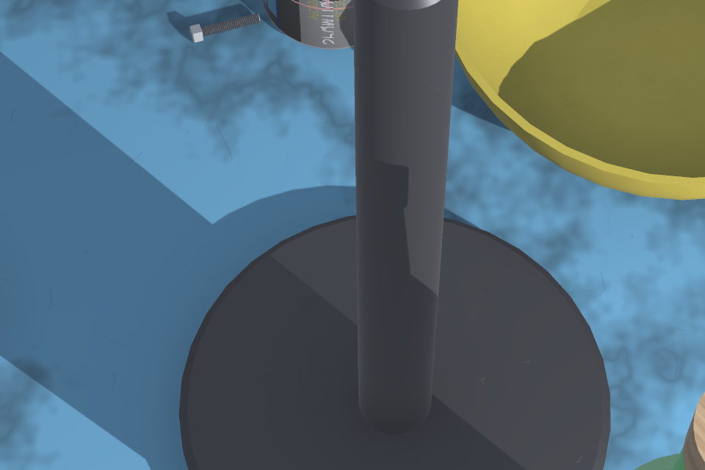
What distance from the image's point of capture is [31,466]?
704 millimetres

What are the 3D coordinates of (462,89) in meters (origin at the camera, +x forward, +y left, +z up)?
(0.767, -0.040, 0.053)

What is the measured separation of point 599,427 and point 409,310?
11.6 centimetres

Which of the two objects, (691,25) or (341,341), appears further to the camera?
(691,25)

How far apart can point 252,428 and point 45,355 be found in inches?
3.15

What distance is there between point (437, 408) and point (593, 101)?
13.6cm

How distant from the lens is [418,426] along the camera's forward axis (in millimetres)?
694

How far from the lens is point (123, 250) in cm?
73.9

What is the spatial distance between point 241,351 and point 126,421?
1.80 inches

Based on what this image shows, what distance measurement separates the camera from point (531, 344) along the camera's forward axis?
0.707 m

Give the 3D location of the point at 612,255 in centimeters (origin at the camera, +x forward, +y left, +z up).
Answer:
(73.7, -9.0, -0.7)

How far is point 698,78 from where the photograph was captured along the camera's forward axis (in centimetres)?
76.4

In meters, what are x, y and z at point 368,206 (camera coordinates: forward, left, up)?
(0.556, -0.004, 0.007)

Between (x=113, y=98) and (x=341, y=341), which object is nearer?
(x=341, y=341)

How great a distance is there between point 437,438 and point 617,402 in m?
0.065

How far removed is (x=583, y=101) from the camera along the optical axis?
0.759 m

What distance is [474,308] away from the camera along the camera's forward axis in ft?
2.338

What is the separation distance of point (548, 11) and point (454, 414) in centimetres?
16.6

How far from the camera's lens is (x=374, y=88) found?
49.8cm

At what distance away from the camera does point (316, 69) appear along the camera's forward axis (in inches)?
30.37
